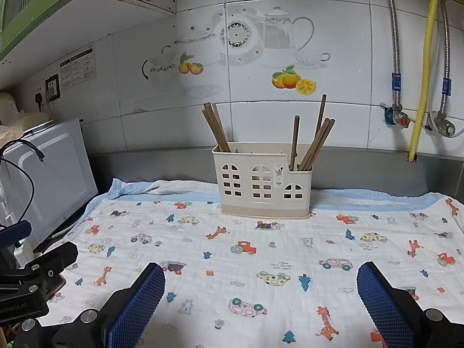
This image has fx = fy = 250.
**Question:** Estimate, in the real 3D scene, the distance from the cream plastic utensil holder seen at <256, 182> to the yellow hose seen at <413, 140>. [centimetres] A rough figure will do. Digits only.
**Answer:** 40

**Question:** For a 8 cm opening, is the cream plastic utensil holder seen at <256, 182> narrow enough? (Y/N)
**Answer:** N

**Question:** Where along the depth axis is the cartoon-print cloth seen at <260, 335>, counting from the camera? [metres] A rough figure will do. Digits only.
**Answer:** 0.28

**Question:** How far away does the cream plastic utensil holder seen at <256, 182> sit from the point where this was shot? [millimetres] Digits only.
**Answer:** 478

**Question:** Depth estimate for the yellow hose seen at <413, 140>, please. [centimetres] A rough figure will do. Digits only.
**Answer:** 51

